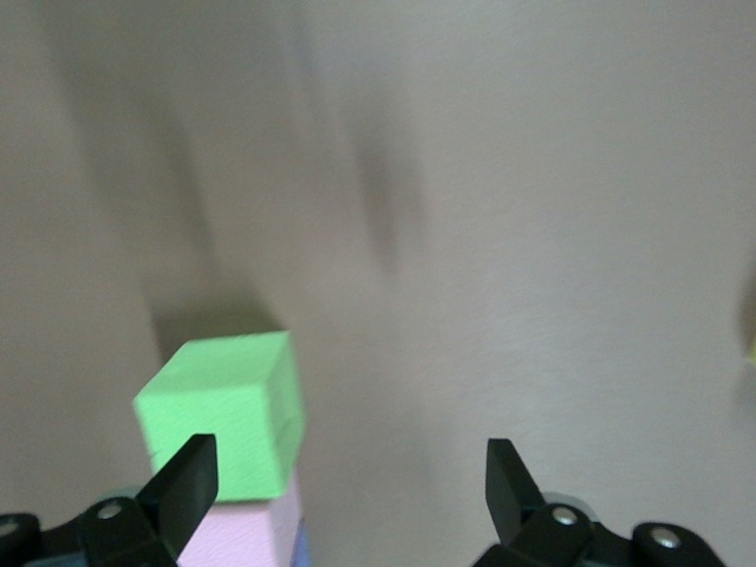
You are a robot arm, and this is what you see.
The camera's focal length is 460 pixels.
1. From the wrist camera's view, if the gripper slides right, is it moving away from or toward the green block located at (229, 386)?
away from
2. Would you disagree or agree with calling it a mistake to say the green block located at (229, 386) is left of the gripper from the camera's view?
disagree
3. If the camera image were accidentally flipped horizontally once, which side of the gripper would the pink block located at (245, 534) be on, right or left?
right
